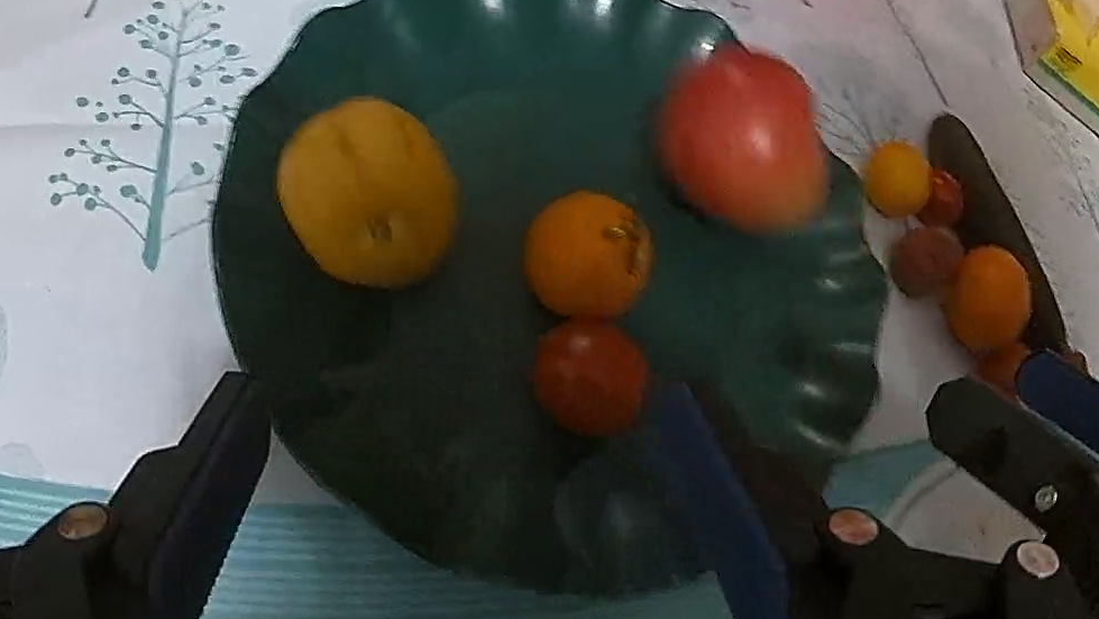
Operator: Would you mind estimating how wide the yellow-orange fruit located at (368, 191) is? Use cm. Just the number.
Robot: 5.0
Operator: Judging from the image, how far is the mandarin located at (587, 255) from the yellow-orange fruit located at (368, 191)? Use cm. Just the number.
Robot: 6.6
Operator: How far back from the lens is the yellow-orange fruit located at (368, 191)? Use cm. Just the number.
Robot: 18.9
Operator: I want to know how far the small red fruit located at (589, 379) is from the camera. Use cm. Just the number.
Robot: 19.1
